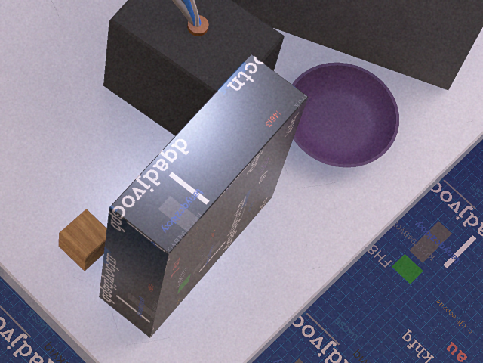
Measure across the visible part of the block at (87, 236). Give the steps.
True size ≈ 4.1 cm
Opposite edges: (69, 255), (101, 223)
Size in the image = √((101 - 69)² + (255 - 223)²) = 45 px
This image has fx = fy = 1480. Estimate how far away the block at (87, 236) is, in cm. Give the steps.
Distance = focal length × true size / size in the image = 1480 × 4.1 / 45 = 134.8 cm
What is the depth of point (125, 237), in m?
1.125
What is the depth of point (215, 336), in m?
1.278
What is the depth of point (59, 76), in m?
1.362
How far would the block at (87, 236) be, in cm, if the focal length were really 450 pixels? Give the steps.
Distance = focal length × true size / size in the image = 450 × 4.1 / 45 = 41.0 cm
